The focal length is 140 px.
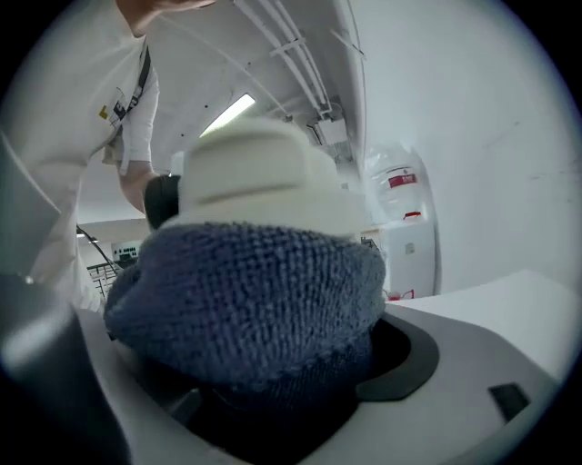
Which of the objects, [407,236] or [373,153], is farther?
[373,153]

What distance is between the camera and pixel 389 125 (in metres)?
0.781

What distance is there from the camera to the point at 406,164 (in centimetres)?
60.1

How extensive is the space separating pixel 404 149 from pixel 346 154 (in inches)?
165.05

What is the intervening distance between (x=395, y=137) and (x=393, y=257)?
3.013 ft

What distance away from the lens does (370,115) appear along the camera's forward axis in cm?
110.4

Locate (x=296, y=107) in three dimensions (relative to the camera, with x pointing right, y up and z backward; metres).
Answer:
(0.109, 2.537, -2.185)

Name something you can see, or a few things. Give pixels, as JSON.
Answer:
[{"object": "blue cloth", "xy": [255, 299]}]

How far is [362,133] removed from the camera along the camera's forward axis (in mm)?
1887

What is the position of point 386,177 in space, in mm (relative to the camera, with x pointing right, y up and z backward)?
(567, 330, -678)

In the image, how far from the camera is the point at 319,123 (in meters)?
2.229

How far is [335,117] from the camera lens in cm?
209.0

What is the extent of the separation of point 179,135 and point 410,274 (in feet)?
15.082

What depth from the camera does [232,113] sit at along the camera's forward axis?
5.090 feet

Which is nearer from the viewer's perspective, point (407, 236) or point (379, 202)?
point (407, 236)

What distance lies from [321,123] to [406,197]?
2497 millimetres

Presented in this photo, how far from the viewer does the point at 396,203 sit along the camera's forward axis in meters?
0.677
